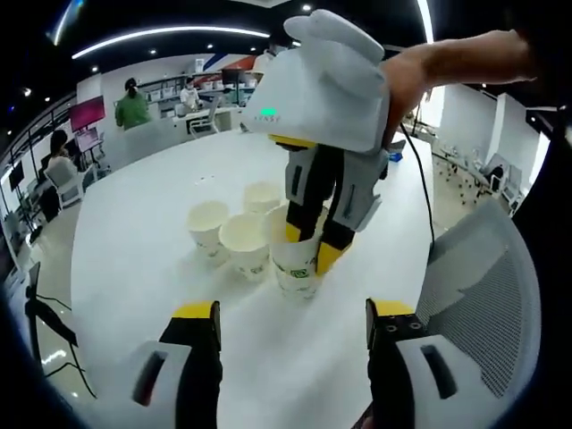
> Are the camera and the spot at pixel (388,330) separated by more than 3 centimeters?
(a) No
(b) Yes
b
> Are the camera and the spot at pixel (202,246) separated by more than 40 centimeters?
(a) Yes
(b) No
b
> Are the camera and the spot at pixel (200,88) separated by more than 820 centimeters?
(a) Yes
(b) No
b
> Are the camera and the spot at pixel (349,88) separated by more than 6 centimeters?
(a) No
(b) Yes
b
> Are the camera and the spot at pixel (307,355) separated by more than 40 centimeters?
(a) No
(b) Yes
a
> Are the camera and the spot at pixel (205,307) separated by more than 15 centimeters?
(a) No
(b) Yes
a
